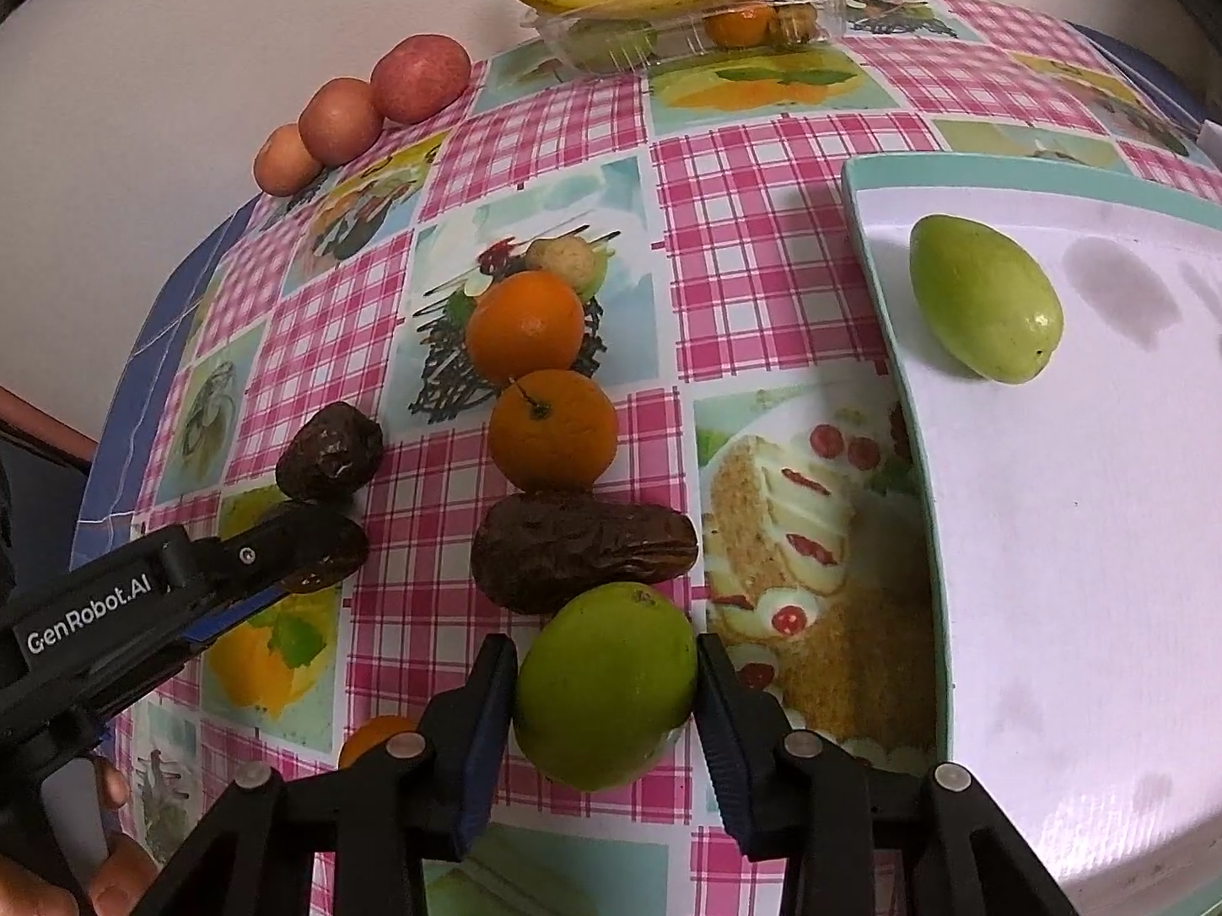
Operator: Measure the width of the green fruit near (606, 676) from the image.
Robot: ~3.5 centimeters
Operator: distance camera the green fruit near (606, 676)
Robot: ~9.8 centimeters
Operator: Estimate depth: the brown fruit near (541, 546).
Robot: ~12.2 centimeters
